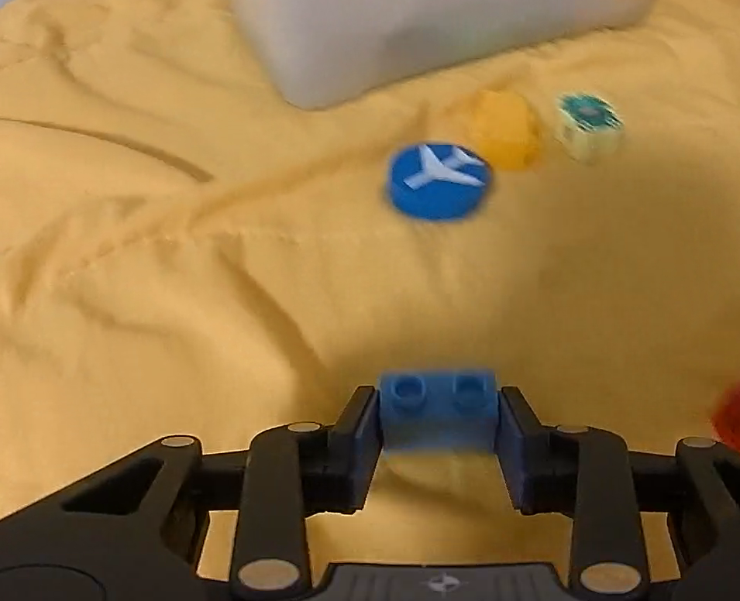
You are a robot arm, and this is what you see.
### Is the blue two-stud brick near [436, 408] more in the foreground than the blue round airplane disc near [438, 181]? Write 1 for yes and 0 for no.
1

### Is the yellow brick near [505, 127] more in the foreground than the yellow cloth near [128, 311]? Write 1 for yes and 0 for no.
0

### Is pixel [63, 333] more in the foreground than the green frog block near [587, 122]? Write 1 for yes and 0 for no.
1

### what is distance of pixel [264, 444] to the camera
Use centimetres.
9.8 centimetres

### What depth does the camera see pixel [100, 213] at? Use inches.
8.5 inches

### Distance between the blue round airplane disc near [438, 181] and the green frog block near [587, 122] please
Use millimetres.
71 millimetres

